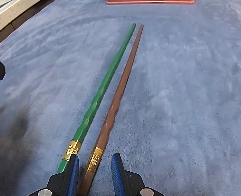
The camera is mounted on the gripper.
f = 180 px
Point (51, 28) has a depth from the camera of 31 cm.
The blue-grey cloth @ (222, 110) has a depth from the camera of 14 cm.
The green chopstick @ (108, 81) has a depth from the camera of 18 cm.
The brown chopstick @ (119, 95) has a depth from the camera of 17 cm.
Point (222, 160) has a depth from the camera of 12 cm.
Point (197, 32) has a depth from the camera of 23 cm.
